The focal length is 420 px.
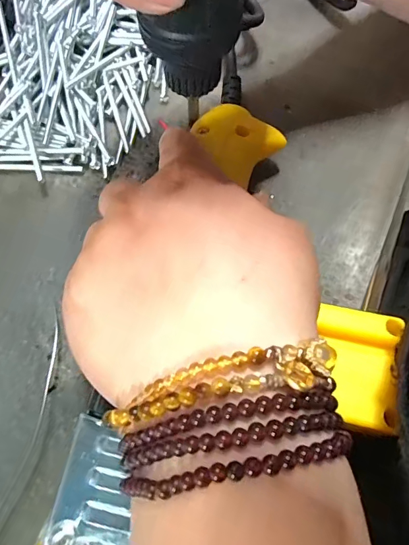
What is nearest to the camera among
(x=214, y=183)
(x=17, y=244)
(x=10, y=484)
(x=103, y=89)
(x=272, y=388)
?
(x=272, y=388)

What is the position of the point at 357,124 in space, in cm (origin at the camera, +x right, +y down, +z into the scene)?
(9.4, -9.2, 24.9)

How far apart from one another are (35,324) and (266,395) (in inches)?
5.79

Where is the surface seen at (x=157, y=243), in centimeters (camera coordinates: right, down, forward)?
(-1.5, -1.0, 13.8)

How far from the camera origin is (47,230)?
22.9 centimetres

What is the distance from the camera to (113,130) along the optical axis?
24.9cm

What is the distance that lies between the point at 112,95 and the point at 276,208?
0.124 m

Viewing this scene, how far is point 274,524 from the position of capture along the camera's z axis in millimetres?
99

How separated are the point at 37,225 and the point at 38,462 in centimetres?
11.7

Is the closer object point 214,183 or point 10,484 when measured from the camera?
point 214,183

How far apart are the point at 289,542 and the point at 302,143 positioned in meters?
0.204

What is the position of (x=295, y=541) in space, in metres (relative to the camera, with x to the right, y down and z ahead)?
(0.019, 0.057, 0.098)

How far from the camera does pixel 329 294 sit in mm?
218

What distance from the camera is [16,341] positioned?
0.698 feet

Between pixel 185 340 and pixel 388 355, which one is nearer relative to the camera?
pixel 185 340

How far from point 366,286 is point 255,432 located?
0.140 metres

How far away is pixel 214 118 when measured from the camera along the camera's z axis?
0.701ft

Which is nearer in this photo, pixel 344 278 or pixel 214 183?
pixel 214 183

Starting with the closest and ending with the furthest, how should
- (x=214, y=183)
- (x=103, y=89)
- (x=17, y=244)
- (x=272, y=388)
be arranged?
(x=272, y=388), (x=214, y=183), (x=17, y=244), (x=103, y=89)

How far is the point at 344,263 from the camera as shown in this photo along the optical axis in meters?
0.223

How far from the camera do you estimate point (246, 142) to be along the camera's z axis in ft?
0.694

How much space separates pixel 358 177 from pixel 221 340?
166 millimetres

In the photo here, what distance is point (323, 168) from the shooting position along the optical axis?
0.240m
